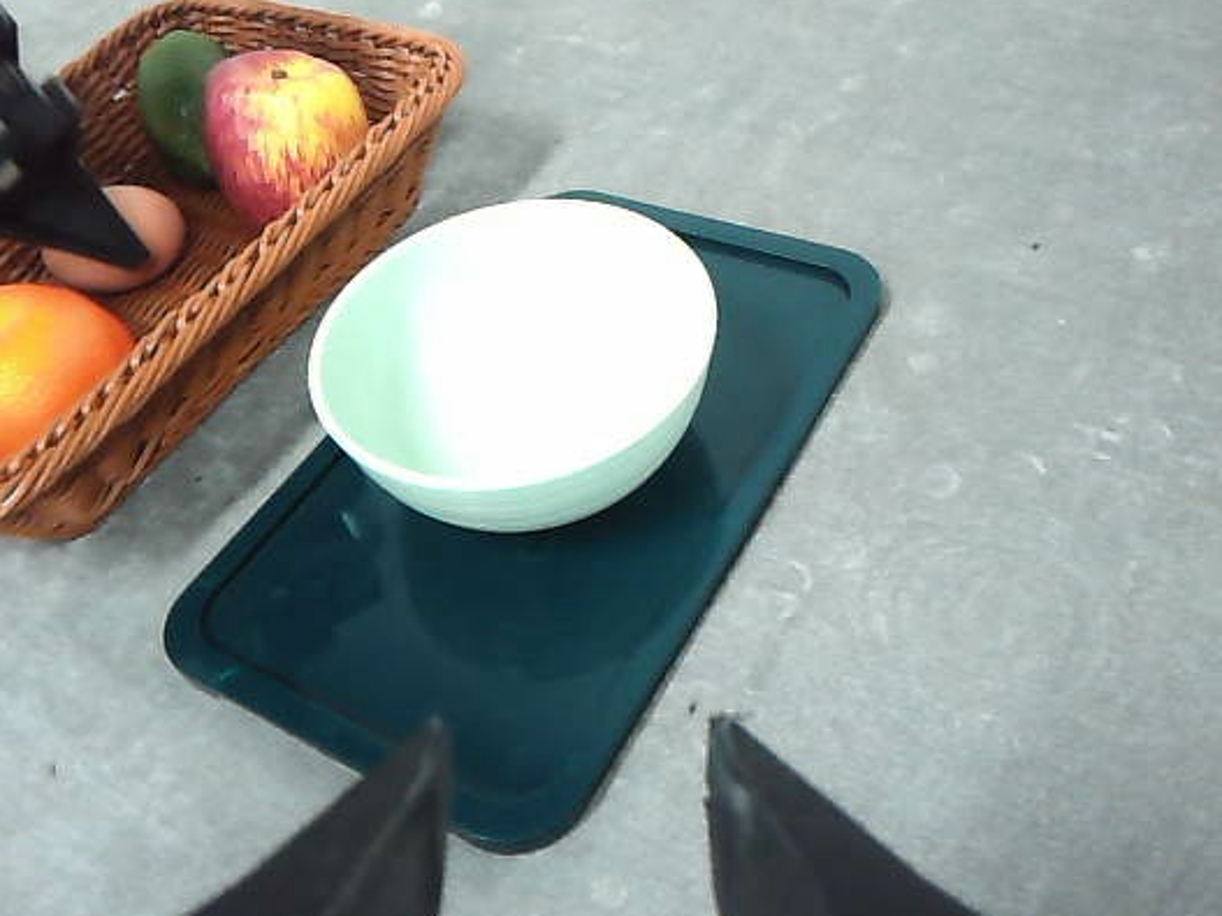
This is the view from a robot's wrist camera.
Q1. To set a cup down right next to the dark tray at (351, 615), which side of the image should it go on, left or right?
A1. left

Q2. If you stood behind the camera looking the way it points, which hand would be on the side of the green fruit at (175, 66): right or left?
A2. left

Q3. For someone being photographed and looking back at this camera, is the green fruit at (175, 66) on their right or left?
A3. right

